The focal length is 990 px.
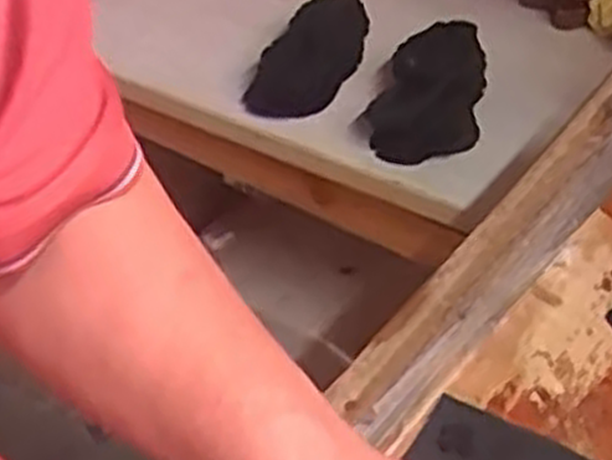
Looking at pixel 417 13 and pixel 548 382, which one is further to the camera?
pixel 417 13

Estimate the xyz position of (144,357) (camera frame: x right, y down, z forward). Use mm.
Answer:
(-61, 48, 378)

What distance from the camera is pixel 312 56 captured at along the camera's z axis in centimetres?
106.7

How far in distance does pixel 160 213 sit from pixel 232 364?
80mm

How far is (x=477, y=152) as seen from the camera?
3.199ft

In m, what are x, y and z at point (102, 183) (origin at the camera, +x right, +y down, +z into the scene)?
(-0.081, -0.019, 0.400)

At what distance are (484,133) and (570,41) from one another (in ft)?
0.913

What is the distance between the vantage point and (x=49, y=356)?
0.403 meters

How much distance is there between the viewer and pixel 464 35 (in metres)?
1.080

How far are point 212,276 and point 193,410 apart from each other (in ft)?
0.212

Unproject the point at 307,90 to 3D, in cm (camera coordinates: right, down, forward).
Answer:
(0.1, -14.6, 103.4)

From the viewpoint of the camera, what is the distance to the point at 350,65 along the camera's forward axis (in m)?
1.078

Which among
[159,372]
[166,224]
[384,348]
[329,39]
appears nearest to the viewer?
[159,372]

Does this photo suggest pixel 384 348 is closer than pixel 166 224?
No

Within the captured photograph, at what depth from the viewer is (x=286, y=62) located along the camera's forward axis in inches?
41.27

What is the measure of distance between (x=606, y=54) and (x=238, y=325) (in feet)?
2.913

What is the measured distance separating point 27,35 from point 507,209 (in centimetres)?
31.1

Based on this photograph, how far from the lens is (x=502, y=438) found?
0.452 m

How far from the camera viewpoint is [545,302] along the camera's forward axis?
0.529 metres

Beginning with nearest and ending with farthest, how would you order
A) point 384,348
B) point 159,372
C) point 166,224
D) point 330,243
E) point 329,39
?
point 159,372
point 166,224
point 384,348
point 329,39
point 330,243

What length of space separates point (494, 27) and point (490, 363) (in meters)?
0.813

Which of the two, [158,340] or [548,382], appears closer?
[158,340]

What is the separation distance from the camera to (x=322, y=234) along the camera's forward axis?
1.646 meters
